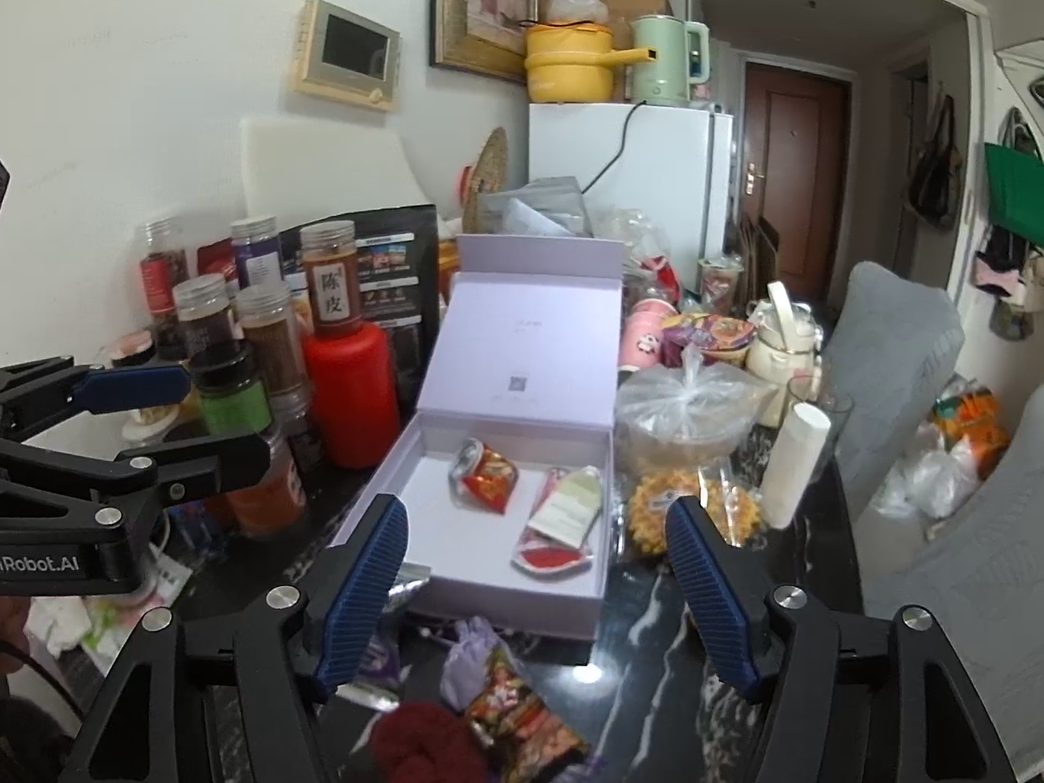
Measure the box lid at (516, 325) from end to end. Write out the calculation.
Real size ≈ 22.0 cm
Endpoints: (443, 319), (619, 335)
Size in pixels = √((619 - 443)² + (335 - 319)²) = 177 px
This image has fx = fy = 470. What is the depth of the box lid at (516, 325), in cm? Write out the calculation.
Distance = focal length × real size / size in pixels = 470 × 22.0 / 177 = 58.4 cm
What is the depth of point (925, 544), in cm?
116.3
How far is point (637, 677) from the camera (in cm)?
29.7
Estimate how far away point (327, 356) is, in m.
0.45
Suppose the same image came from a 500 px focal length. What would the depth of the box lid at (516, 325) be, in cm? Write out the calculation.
Distance = focal length × real size / size in pixels = 500 × 22.0 / 177 = 62.1 cm
